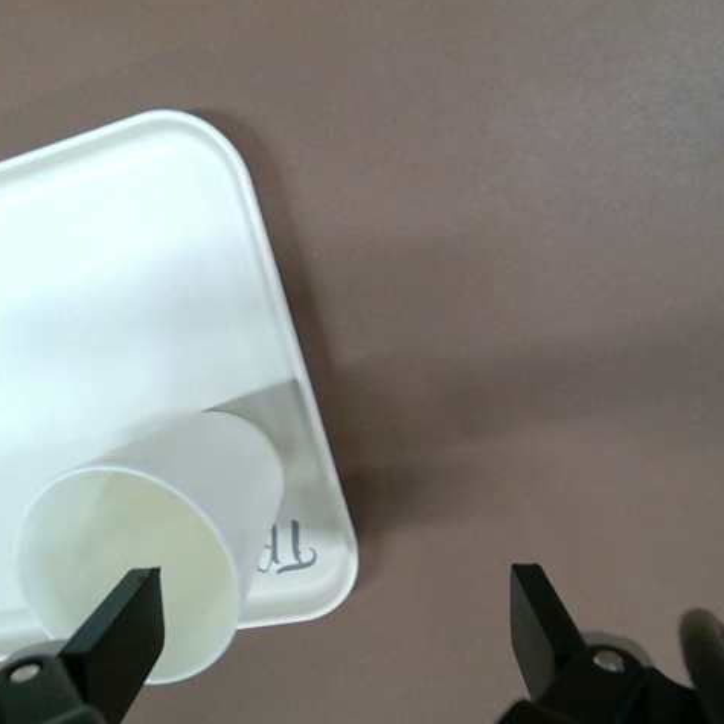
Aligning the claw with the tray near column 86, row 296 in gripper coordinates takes 0.11 metres left and 0.08 metres up.
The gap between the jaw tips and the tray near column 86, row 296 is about 0.17 metres.
